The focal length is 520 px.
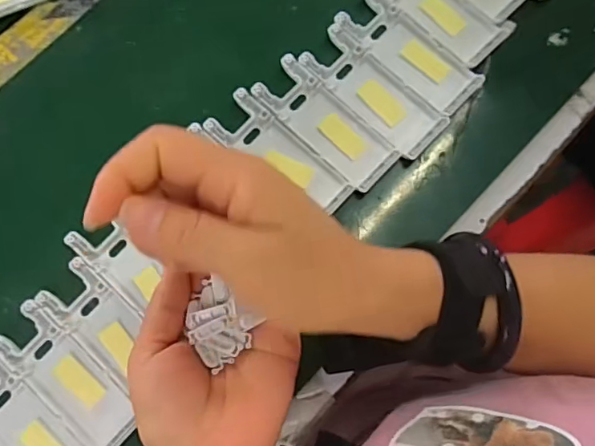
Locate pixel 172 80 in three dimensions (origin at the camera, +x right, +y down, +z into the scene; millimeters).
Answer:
(-90, -102, 373)

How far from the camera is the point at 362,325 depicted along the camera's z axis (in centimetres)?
22.1

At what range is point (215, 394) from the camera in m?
0.258

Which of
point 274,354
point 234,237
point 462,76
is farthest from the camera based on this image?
point 462,76

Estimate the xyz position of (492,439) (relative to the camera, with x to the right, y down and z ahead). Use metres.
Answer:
(0.082, 0.090, 0.216)

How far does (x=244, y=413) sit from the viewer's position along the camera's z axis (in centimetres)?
24.9

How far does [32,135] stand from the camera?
36.4cm

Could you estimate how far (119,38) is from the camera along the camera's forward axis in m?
0.379

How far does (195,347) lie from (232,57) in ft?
0.691

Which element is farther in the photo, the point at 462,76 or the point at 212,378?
the point at 462,76

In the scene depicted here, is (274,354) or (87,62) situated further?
(87,62)

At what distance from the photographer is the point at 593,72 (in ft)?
1.208

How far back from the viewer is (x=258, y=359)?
0.266m

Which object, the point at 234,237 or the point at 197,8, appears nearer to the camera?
the point at 234,237

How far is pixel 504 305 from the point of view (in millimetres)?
235

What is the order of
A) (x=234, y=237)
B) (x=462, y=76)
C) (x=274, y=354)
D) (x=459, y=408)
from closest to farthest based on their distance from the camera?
1. (x=234, y=237)
2. (x=459, y=408)
3. (x=274, y=354)
4. (x=462, y=76)

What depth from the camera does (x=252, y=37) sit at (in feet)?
1.223

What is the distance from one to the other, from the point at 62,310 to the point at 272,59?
21.9cm

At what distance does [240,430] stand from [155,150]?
0.136 meters

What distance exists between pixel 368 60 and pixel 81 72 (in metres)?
0.206

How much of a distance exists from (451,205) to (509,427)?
166mm

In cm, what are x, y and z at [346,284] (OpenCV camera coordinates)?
(2.0, 2.5, 21.1)

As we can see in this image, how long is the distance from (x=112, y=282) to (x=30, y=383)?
3.12 inches
